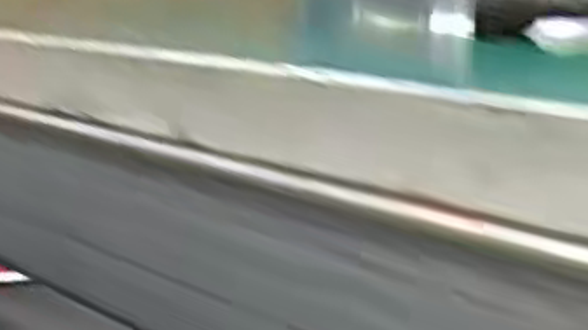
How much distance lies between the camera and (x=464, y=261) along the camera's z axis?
15.5 cm

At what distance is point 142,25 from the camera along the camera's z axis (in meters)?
0.67

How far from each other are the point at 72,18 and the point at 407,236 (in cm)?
50.3

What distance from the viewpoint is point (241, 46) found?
2.325 ft

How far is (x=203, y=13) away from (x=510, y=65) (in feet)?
1.57

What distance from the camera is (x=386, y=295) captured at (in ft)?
0.56

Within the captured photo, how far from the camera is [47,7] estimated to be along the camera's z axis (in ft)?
2.06

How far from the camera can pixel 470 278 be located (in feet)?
0.51

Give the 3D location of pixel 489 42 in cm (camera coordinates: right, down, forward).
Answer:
(4.0, -2.5, 23.1)

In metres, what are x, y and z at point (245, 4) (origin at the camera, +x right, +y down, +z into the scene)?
(-0.031, -0.100, 0.701)

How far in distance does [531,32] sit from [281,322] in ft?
0.28

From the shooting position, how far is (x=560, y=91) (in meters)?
0.23

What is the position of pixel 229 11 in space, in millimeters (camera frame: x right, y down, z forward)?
(-40, -96, 699)

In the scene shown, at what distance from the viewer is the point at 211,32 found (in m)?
0.70

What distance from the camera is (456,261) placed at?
0.16 meters
